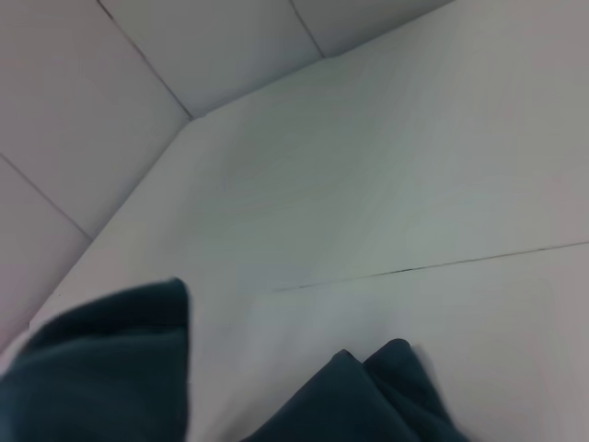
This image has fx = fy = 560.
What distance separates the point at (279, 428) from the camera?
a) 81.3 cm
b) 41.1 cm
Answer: b
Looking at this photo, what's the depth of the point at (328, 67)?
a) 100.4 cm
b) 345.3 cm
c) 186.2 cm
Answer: a
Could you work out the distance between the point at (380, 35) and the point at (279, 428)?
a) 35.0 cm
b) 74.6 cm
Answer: b
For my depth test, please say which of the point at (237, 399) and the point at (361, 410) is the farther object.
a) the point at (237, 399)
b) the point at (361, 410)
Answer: a
